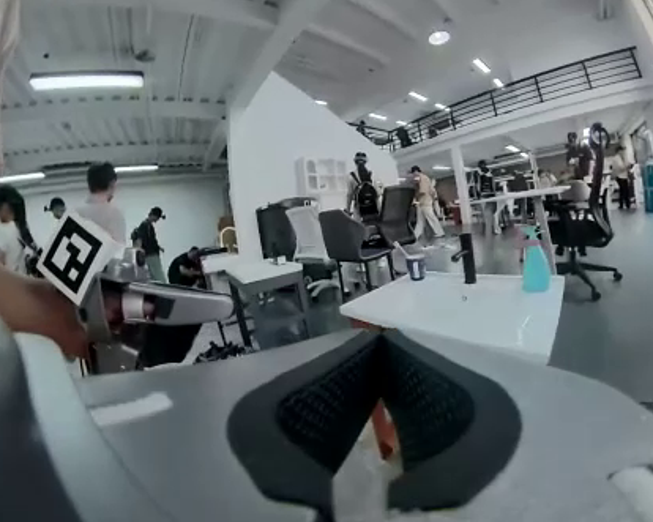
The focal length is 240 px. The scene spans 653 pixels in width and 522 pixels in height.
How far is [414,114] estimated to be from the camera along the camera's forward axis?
7448 mm

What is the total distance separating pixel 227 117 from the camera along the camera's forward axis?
2715mm

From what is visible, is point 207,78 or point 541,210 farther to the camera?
point 207,78

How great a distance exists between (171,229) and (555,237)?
20.972 feet

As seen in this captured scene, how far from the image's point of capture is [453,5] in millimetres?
3205

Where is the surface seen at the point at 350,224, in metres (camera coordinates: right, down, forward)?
(0.171, -0.258, 1.698)

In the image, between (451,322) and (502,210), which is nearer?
(451,322)

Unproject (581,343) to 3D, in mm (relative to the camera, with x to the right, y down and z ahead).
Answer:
(1120, 450, 711)

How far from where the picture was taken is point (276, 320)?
171.7cm

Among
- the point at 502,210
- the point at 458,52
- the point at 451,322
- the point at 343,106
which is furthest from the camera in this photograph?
the point at 343,106

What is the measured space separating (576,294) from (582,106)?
5.159 metres

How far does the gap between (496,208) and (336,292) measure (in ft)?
10.508

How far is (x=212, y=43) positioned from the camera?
1.665 m

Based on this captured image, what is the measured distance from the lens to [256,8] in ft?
4.093

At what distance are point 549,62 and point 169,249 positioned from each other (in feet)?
32.072

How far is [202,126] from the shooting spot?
11.838ft

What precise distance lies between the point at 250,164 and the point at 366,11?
523.9 centimetres

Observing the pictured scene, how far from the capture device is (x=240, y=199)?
2886 millimetres

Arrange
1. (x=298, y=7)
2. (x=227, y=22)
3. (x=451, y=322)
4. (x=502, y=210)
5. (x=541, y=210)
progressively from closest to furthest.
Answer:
(x=451, y=322) < (x=541, y=210) < (x=298, y=7) < (x=227, y=22) < (x=502, y=210)

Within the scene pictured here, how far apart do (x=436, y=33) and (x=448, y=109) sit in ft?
8.066

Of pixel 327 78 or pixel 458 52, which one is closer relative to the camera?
pixel 458 52

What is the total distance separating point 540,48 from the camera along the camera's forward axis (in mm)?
2725

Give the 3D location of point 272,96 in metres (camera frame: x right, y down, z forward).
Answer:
(-1.061, -2.746, 3.565)
